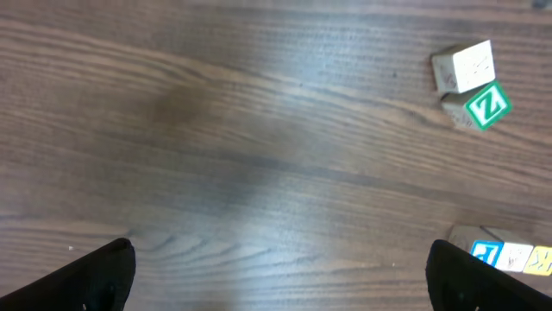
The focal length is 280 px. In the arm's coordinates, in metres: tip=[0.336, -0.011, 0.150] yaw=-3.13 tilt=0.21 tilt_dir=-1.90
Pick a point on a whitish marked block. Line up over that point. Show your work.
Whitish marked block: pixel (462, 64)
Where the gripper would land: (263, 148)
Error right in the picture ≈ 0.149 m
Error up in the picture ≈ 0.070 m
Picture right, in the arm's axes = (cos(yaw), sin(yaw)) = (cos(-3.13), sin(-3.13)) = (-1.000, -0.012)
Picture up, in the arm's axes = (-sin(yaw), cos(yaw)) = (0.012, -1.000)
Move = error right · picture right + error up · picture up = 0.149 · (-1.000, -0.012) + 0.070 · (0.012, -1.000) = (-0.148, -0.072) m
New position = tip + move = (0.336, -0.011) + (-0.148, -0.072) = (0.188, -0.083) m
Length of the move = √((-0.148)² + (-0.072)²) = 0.165 m
Already lined up (within 0.02 m)? 0.165 ≥ 0.02, so no
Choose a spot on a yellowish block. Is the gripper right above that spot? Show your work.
Yellowish block: pixel (539, 263)
Where the gripper would land: (263, 148)
Error right in the picture ≈ 0.261 m
Error up in the picture ≈ -0.108 m
Picture right, in the arm's axes = (cos(yaw), sin(yaw)) = (cos(-3.13), sin(-3.13)) = (-1.000, -0.012)
Picture up, in the arm's axes = (-sin(yaw), cos(yaw)) = (0.012, -1.000)
Move = error right · picture right + error up · picture up = 0.261 · (-1.000, -0.012) + (-0.108) · (0.012, -1.000) = (-0.262, 0.105) m
New position = tip + move = (0.336, -0.011) + (-0.262, 0.105) = (0.074, 0.094) m
Length of the move = √((-0.262)² + 0.105²) = 0.282 m
Lined up (within 0.02 m)? 0.282 ≥ 0.02, so no
